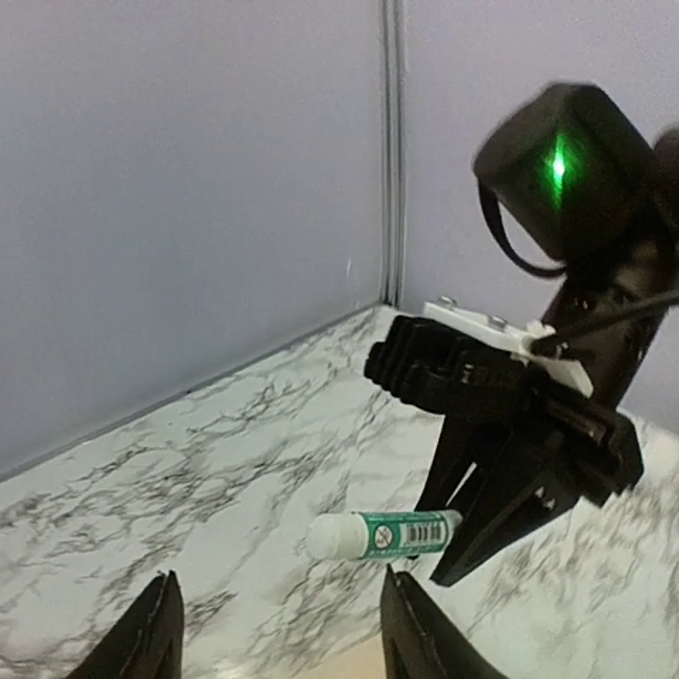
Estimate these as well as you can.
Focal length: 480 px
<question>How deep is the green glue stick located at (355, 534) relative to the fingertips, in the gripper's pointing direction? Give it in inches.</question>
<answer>2.3in more.</answer>
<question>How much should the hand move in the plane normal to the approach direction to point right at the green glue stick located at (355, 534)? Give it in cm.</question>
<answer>The gripper should go 2.7cm right and 4.2cm down.</answer>
